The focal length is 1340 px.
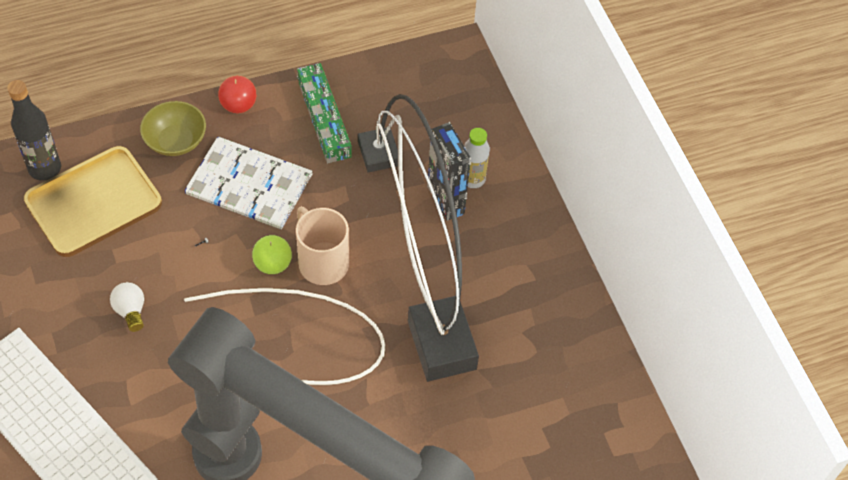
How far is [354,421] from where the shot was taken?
70.42 inches

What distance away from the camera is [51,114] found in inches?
127.82

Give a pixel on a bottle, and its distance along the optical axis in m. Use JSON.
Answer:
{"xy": [33, 134], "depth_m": 2.299}

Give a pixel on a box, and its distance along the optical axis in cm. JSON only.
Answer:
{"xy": [453, 168], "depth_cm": 226.3}

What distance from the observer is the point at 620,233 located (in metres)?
2.198

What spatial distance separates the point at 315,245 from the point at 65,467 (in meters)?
0.568

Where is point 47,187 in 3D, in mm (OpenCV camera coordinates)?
(-675, -94, 2401)

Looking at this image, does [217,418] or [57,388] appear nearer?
[217,418]

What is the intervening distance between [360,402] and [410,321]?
0.532ft

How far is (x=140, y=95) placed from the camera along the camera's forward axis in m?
3.287

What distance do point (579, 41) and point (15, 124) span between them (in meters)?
0.965

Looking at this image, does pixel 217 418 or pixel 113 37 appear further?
pixel 113 37

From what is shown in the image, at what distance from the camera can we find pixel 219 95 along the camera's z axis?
8.126ft

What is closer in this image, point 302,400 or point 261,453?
point 302,400

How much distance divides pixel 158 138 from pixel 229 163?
146mm

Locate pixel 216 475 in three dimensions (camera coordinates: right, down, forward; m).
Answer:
(-0.324, 0.367, 2.090)

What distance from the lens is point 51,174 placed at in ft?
7.897

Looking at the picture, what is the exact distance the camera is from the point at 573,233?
239.5cm

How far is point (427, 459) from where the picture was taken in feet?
5.837
